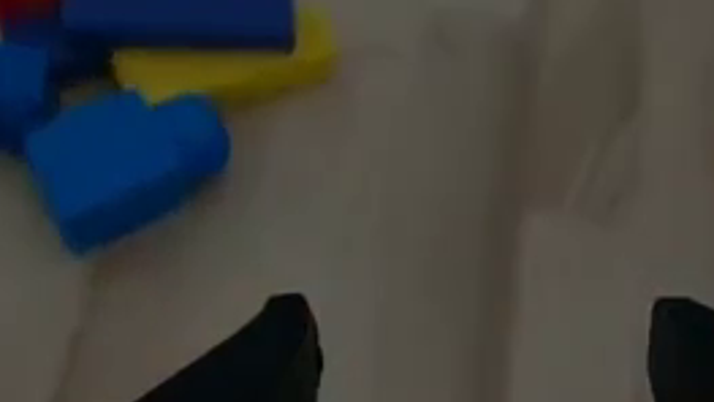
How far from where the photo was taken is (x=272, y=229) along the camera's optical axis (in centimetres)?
30.4

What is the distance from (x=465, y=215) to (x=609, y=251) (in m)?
0.056

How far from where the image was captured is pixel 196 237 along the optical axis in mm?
298

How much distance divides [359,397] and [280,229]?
0.063m

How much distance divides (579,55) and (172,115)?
0.170 meters

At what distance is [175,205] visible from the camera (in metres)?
0.294

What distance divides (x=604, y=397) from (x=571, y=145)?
0.098 m

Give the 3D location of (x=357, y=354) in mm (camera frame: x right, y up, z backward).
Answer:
(1, -50, -291)

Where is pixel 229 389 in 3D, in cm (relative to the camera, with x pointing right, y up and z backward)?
(-1.1, -1.6, -7.8)

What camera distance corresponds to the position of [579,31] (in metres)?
0.362

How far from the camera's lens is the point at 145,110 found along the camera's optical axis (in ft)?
0.918

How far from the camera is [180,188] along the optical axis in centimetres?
28.7

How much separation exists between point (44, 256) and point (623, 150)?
0.215 m

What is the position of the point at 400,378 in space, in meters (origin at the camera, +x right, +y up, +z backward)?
(0.015, -0.058, -0.290)

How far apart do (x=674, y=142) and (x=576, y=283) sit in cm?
8.0

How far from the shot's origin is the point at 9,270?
283mm

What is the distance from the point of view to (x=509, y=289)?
1.016ft

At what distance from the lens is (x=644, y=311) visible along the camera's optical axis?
316 mm
